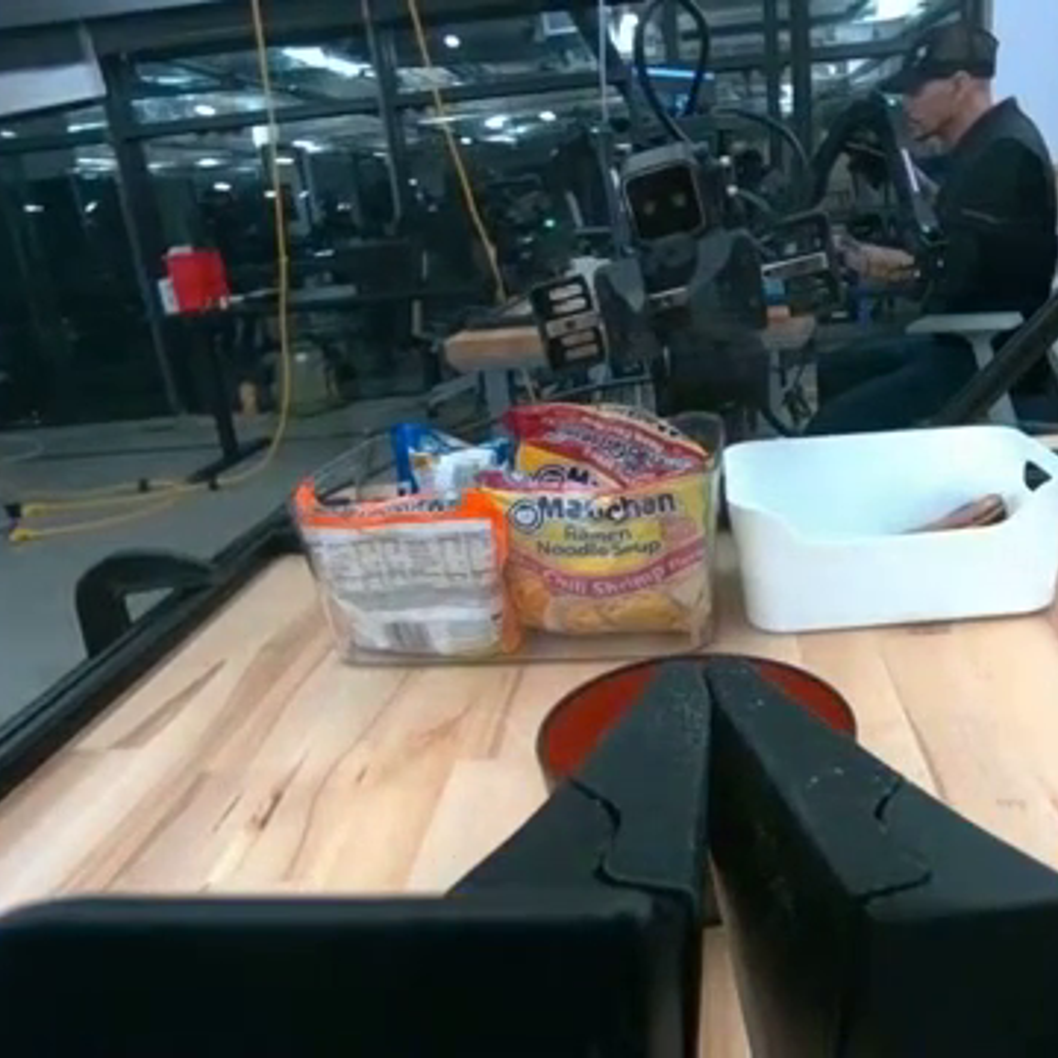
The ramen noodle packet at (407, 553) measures 11.1cm across.
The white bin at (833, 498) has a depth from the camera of 72.4cm.
